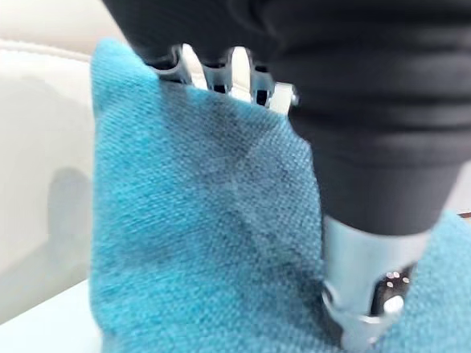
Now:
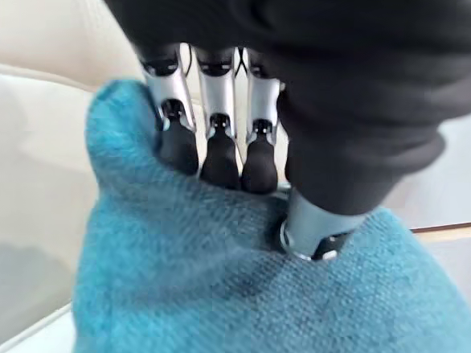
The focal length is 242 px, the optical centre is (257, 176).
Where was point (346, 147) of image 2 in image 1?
on the gripper
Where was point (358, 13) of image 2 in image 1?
on the gripper
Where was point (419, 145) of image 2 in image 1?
on the gripper
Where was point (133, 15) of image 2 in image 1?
on the gripper
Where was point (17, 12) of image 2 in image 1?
out of view
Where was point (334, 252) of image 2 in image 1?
moved
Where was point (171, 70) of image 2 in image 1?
on the gripper
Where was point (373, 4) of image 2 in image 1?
on the gripper
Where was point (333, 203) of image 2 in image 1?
on the gripper
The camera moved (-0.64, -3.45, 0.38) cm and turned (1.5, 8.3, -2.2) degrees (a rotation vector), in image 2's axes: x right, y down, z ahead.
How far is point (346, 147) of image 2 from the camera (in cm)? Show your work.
Same point in image 1: it moves with the camera, so can't triangulate
Depth ≈ 5.8 cm
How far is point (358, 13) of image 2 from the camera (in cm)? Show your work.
Same point in image 1: it moves with the camera, so can't triangulate
Depth ≈ 3.7 cm
